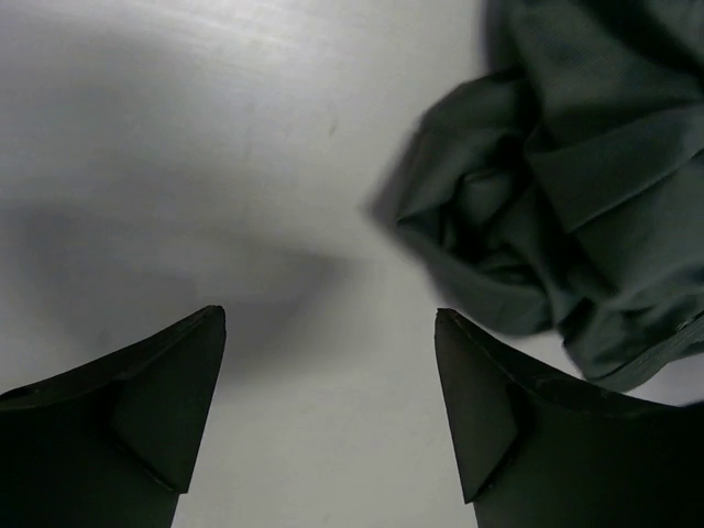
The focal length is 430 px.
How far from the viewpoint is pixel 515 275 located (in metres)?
0.187

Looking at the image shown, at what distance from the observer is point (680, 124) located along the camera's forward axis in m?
0.123

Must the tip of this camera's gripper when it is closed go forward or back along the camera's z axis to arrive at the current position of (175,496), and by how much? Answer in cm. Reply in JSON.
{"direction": "back", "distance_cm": 4.1}

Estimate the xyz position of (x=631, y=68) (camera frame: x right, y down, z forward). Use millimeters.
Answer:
(104, -72, 154)

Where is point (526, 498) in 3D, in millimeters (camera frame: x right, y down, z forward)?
(32, 40, 74)

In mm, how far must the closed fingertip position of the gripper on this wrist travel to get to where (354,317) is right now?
65

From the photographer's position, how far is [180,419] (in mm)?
111

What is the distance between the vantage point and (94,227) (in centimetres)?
14.8

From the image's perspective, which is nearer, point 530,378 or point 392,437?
point 530,378

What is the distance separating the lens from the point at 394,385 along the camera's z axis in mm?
248

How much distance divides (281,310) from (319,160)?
68 mm

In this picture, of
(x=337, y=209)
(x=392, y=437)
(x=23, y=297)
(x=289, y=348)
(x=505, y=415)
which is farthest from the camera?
(x=392, y=437)

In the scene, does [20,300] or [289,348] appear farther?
[289,348]

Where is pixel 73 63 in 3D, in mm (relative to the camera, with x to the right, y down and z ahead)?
(-80, -61, 126)

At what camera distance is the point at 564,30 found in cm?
15.2

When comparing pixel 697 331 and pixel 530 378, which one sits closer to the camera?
pixel 530 378

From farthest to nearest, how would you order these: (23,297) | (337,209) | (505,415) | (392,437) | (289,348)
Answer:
(392,437) > (289,348) > (337,209) > (23,297) > (505,415)

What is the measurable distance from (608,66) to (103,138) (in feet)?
0.578

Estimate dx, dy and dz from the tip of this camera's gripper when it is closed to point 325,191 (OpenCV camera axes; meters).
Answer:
(-0.002, -0.048, 0.028)

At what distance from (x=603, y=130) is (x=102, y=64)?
0.538 feet

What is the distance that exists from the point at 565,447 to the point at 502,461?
2.8 cm

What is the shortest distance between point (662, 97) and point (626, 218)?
5.6 centimetres

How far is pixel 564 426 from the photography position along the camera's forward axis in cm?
6.0

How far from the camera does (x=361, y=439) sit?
0.256 m

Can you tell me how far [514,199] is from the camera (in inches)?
6.65

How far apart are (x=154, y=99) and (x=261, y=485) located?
0.202 m

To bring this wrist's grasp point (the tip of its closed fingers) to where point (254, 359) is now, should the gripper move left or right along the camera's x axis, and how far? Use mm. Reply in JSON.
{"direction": "left", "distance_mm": 36}
